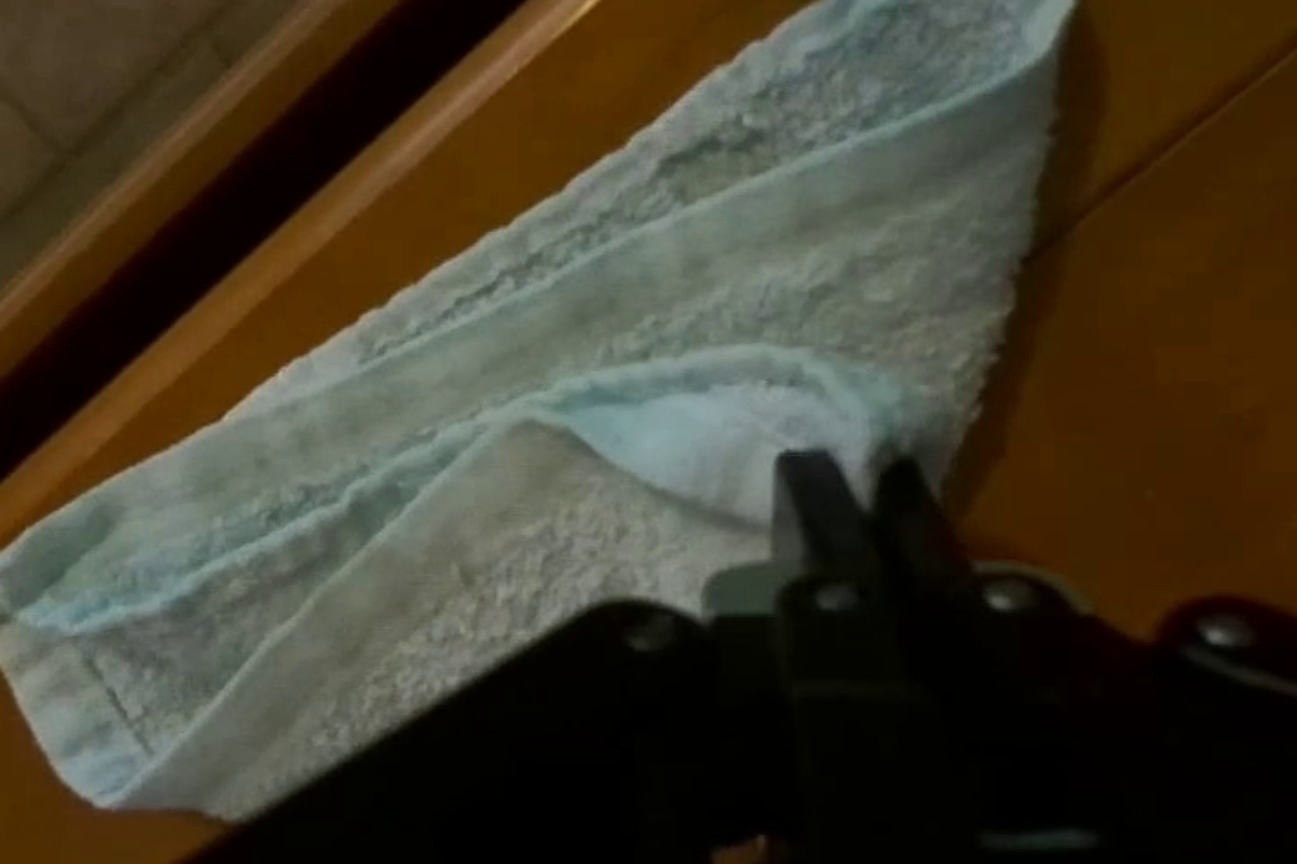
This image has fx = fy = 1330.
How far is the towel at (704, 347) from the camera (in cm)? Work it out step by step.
True size ≈ 20.3 cm
Edge pixels: (73, 789), (1053, 103)
Apparent size = sqrt((1053 - 73)^2 + (789 - 103)^2) = 1196 px
Depth = focal length * true size / apparent size = 1330 * 20.3 / 1196 = 22.6 cm
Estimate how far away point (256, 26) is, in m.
1.078
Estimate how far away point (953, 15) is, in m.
0.205
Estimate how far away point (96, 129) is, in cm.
110.0
